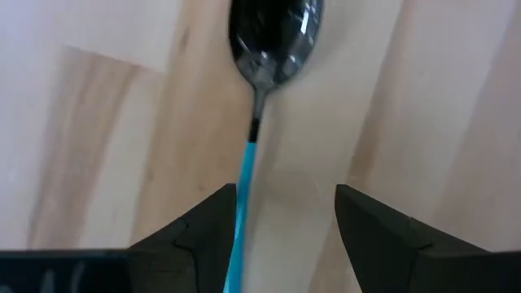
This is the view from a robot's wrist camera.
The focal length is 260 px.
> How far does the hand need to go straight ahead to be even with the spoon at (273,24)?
0.8 centimeters.
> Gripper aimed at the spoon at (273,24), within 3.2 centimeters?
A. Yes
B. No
B
